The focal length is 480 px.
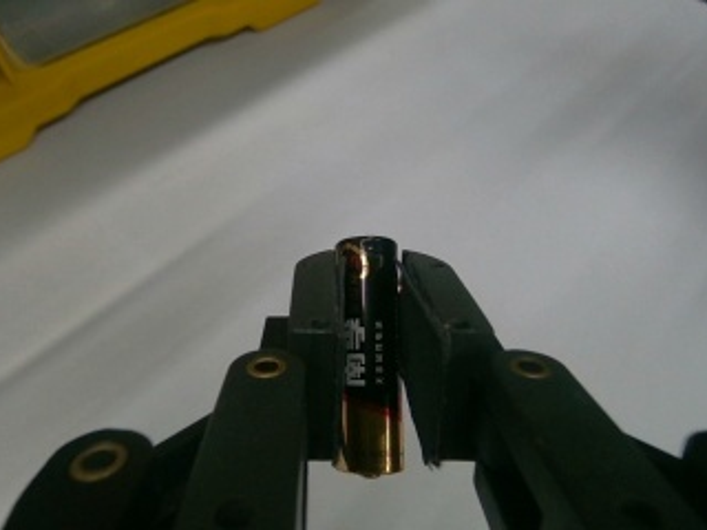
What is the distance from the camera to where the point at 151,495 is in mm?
57

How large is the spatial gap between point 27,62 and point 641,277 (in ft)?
0.945

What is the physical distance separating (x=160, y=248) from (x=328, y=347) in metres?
0.140

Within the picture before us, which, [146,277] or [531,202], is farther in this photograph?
[531,202]

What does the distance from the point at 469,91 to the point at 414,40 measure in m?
0.049

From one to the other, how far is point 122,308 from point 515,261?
0.543ft

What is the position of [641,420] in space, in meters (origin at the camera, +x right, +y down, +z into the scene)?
(0.108, 0.058, 0.187)

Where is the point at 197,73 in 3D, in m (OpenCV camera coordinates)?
(-0.083, -0.102, 0.248)

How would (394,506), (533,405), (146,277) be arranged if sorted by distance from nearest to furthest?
(533,405) < (394,506) < (146,277)

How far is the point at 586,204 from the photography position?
238mm

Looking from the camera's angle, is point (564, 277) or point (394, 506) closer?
point (394, 506)

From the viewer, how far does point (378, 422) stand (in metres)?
0.088

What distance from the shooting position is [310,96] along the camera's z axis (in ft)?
0.823

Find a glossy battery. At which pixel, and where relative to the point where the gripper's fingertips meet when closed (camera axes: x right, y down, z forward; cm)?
(370,356), offset (0.1, 1.1, -2.1)

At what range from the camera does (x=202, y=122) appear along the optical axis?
0.232 metres

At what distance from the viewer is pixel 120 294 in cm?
18.1

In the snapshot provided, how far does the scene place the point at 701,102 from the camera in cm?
28.8

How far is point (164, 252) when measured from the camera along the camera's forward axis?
19.3cm
